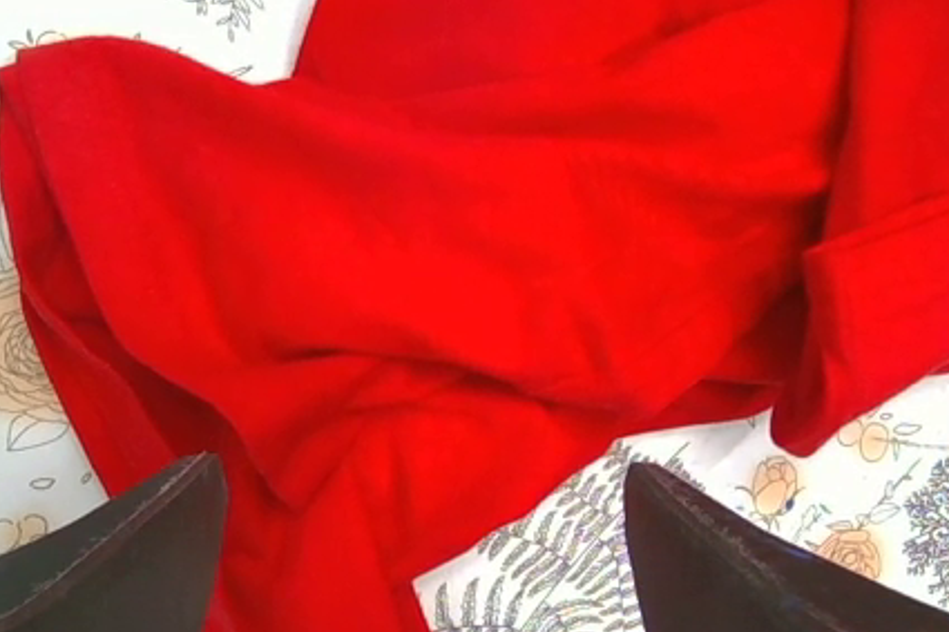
From the fingertips, how far forward (along the gripper axis) is the red cloth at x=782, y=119? Reply in plain English. Answer: The fingertips would draw level with the red cloth after a forward move of 11.5 centimeters.
Which way to the red cloth from the tool tip, left or right? Reply in plain English. Answer: To reach the red cloth, the hand has to go right.
